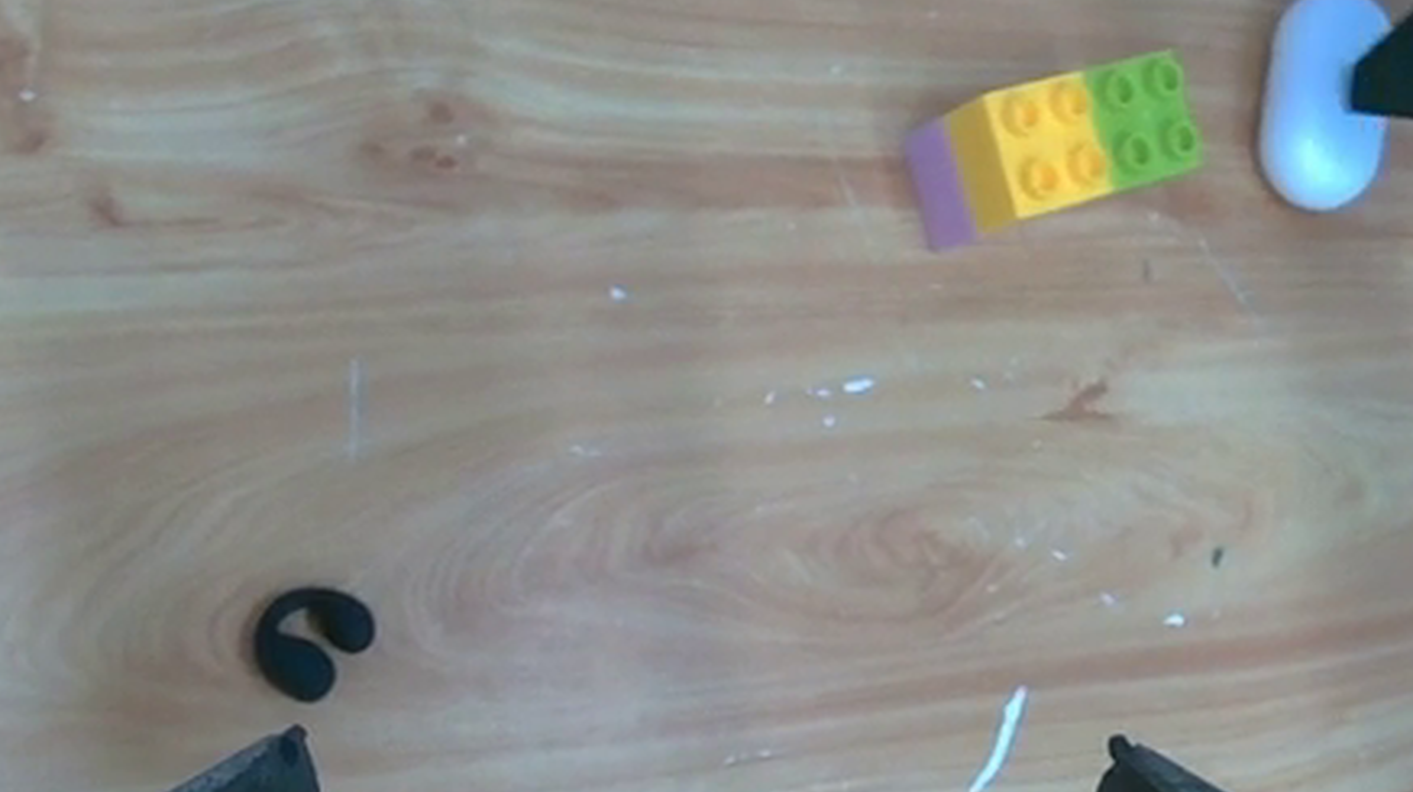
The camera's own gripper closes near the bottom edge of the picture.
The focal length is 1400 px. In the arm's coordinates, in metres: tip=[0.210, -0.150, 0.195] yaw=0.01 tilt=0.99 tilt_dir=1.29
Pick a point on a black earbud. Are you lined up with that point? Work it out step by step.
Black earbud: pixel (295, 667)
Spot straight below the gripper: (374, 707)
Offset right in the image ≈ -0.019 m
Offset up in the image ≈ 0.009 m
Image right, in the arm's axes = (cos(yaw), sin(yaw)) = (cos(0.01), sin(0.01)) = (1.000, 0.010)
Image up, in the arm's axes = (-sin(yaw), cos(yaw)) = (-0.010, 1.000)
Move = offset right × image right + offset up × image up = -0.019 × (1.000, 0.010) + 0.009 × (-0.010, 1.000) = (-0.019, 0.009) m
Goal = tip + move = (0.210, -0.150) + (-0.019, 0.009) = (0.191, -0.141) m
Distance to move = √((-0.019)² + 0.009²) = 0.021 m
Lined up (within 0.02 m)? 0.021 ≥ 0.02, so no
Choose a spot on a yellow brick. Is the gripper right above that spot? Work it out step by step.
Yellow brick: pixel (1020, 134)
Spot straight below the gripper: (374, 707)
Offset right in the image ≈ 0.145 m
Offset up in the image ≈ 0.144 m
Image right, in the arm's axes = (cos(yaw), sin(yaw)) = (cos(0.01), sin(0.01)) = (1.000, 0.010)
Image up, in the arm's axes = (-sin(yaw), cos(yaw)) = (-0.010, 1.000)
Move = offset right × image right + offset up × image up = 0.145 × (1.000, 0.010) + 0.144 × (-0.010, 1.000) = (0.144, 0.145) m
Goal = tip + move = (0.210, -0.150) + (0.144, 0.145) = (0.354, -0.005) m
Distance to move = √(0.144² + 0.145²) = 0.204 m
Lined up (within 0.02 m)? 0.204 ≥ 0.02, so no
